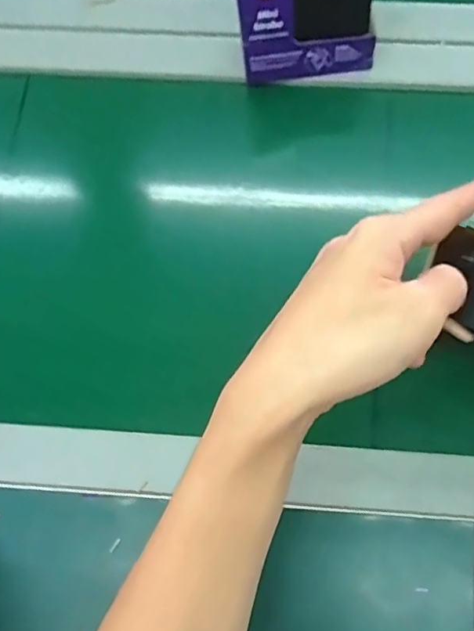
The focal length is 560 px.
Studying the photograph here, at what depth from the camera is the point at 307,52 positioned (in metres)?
0.46

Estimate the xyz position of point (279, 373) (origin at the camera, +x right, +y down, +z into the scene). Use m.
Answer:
(0.018, 0.025, 0.232)

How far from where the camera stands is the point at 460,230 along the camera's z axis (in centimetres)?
30.0

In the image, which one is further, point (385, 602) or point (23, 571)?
point (23, 571)

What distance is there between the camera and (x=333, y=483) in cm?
35.4

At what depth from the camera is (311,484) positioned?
354 millimetres

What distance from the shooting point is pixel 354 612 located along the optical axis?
1.065 ft

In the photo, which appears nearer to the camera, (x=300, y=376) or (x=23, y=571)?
(x=300, y=376)

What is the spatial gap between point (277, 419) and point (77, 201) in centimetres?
112.7

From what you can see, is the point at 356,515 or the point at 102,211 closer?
the point at 356,515

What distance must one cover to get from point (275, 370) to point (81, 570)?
23.3cm

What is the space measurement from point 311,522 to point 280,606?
5.6cm

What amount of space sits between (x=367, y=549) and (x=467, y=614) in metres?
0.07

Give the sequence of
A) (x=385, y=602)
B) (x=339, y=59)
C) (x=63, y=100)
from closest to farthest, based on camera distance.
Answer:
(x=385, y=602) < (x=339, y=59) < (x=63, y=100)

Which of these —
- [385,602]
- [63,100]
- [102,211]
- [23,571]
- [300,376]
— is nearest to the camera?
[300,376]

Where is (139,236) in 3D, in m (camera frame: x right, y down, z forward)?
(-0.218, -0.174, 1.345)

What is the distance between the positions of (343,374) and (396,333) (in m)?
0.03

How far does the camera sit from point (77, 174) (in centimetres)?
122.4

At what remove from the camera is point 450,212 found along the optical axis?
0.27 meters

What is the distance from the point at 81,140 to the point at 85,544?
0.89m

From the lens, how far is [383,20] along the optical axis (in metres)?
0.48

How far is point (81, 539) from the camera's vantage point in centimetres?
37.0

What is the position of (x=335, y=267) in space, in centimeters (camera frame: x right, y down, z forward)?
(4.4, -2.1, 25.0)
